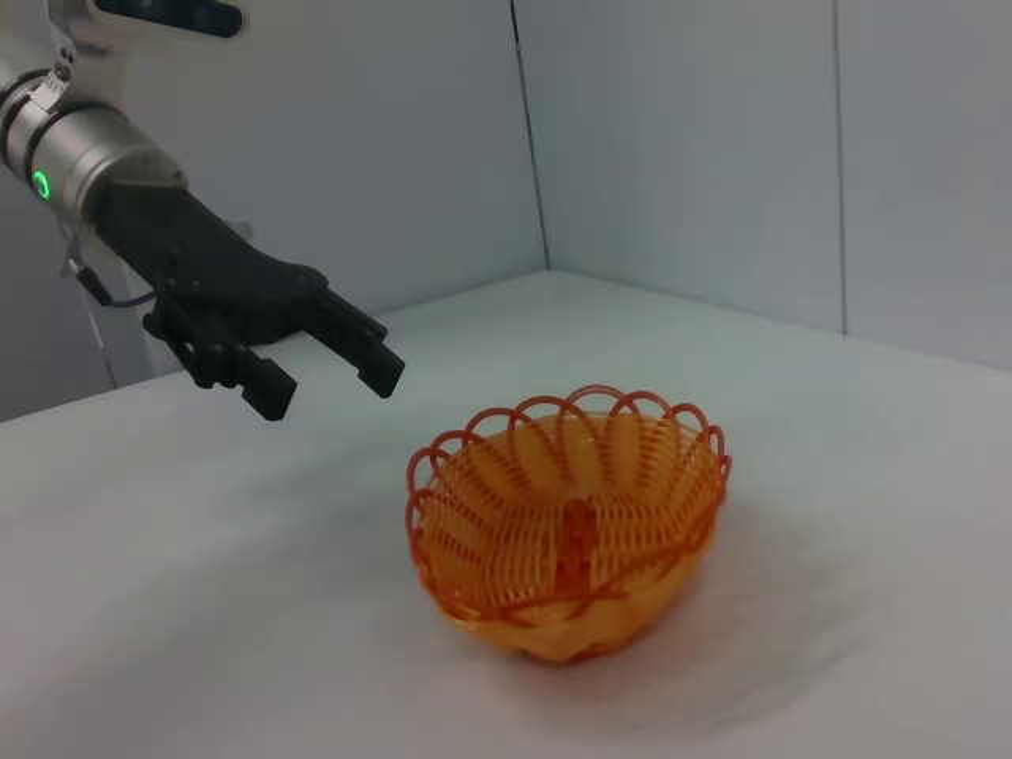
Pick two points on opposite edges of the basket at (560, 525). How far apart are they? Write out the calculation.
Physical size ≈ 12.3 cm
Edges: (416, 564), (724, 487)
Apparent size = √((724 - 416)² + (564 - 487)²) = 317 px
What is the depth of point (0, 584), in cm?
48.7
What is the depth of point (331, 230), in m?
0.854
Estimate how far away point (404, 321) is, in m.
0.867
